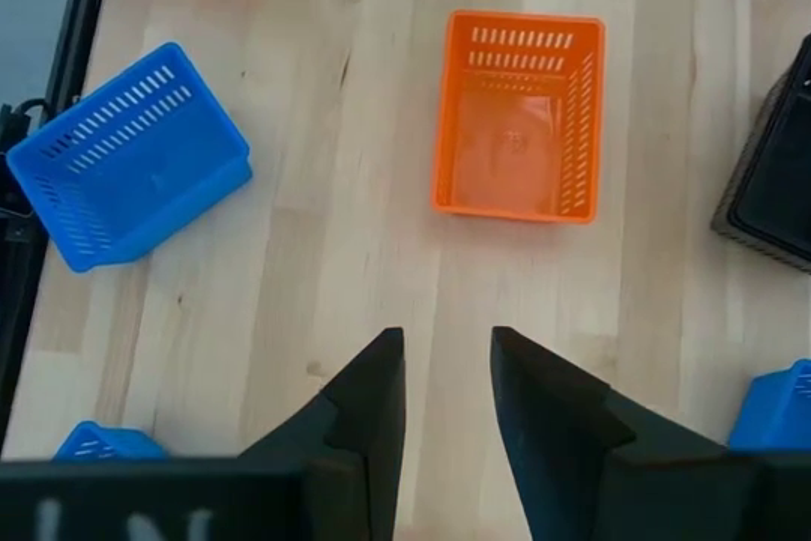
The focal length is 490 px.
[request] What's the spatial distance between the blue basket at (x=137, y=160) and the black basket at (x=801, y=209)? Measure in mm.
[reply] 531 mm
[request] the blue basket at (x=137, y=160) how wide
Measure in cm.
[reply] 15.2 cm
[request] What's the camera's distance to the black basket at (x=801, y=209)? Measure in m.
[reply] 0.362 m
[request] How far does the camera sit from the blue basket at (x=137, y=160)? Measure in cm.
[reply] 41.1 cm
